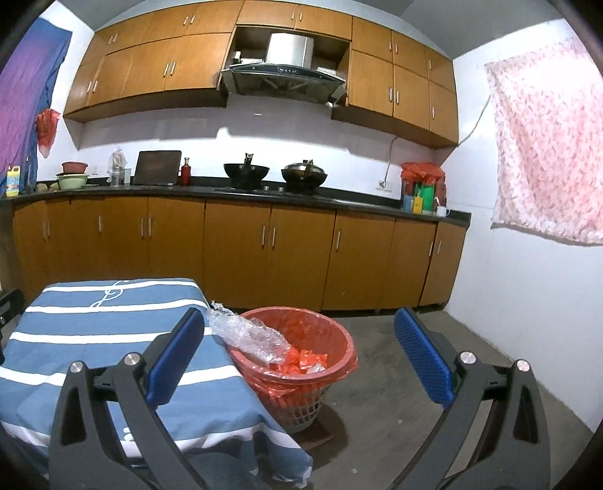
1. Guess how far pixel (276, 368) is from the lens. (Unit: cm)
43.0 cm.
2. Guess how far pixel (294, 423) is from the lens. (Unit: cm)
42.1 cm.
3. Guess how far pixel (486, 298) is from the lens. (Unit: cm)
124.4 cm.
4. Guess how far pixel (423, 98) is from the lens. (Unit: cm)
142.4 cm.
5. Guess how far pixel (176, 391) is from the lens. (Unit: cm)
26.6 cm.
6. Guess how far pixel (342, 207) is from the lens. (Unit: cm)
132.6 cm.
